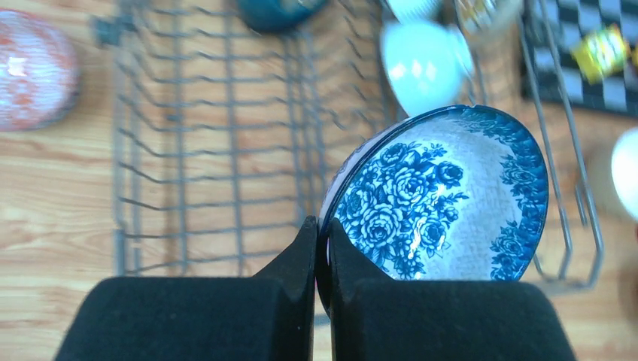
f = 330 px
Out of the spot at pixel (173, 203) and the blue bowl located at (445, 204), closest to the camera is the blue bowl located at (445, 204).
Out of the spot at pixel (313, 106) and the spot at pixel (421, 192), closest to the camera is the spot at pixel (421, 192).
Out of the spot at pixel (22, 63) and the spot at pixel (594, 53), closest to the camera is the spot at pixel (22, 63).
